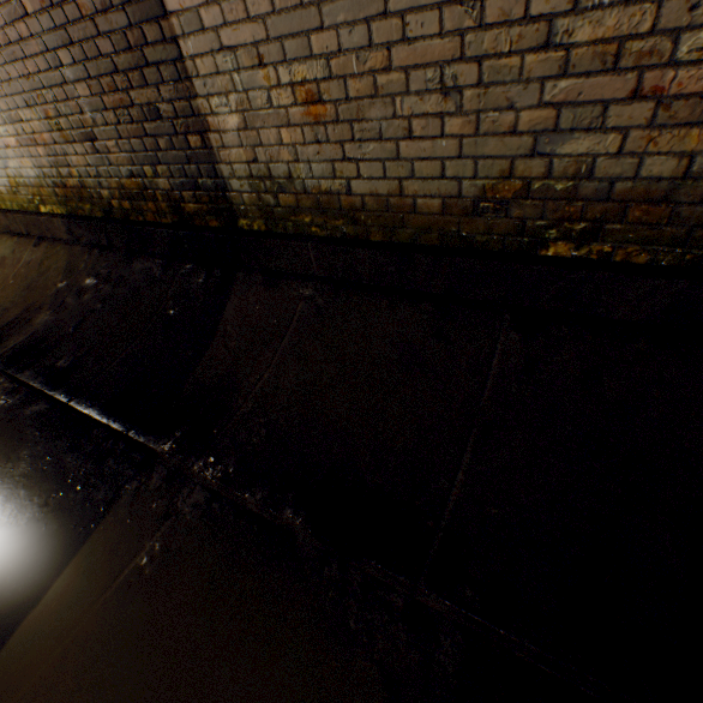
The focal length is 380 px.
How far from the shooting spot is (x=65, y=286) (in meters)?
3.67

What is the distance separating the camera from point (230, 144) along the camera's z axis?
2369 mm

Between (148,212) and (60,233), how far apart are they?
1586 millimetres

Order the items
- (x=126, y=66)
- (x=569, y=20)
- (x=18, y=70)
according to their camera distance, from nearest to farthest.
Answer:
(x=569, y=20), (x=126, y=66), (x=18, y=70)

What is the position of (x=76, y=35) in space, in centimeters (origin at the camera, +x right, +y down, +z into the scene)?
(-173, -199, 239)

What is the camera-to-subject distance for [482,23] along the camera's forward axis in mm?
1436

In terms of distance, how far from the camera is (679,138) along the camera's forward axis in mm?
1383

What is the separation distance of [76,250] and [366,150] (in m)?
3.40

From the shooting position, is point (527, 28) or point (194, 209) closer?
point (527, 28)

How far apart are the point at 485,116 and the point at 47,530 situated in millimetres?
2923

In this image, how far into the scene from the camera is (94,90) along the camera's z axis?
263 cm

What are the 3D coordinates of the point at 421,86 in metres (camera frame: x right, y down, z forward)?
(0.31, -1.16, 1.67)

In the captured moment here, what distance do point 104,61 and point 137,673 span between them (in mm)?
3298

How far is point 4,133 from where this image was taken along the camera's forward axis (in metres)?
3.54

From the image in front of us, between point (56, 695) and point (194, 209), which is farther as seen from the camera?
point (194, 209)

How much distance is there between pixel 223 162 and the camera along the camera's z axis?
8.17 feet

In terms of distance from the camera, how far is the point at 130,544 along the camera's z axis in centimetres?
188

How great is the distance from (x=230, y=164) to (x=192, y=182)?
46 centimetres

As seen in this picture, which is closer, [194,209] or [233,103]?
[233,103]

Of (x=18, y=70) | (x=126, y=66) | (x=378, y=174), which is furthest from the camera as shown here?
(x=18, y=70)

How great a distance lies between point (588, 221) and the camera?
1.70 metres

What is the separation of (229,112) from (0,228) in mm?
4500

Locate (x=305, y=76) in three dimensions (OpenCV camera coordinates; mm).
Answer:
(-228, -1358, 1879)
